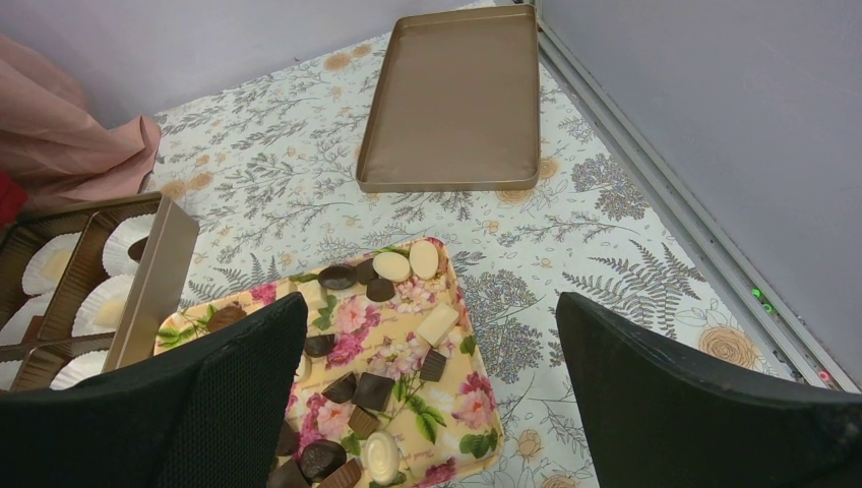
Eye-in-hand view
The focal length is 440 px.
the chocolate located at (375, 385) along-axis distance ahead of gripper: 62 millimeters
the chocolate located at (375, 385) left/right of gripper: Left
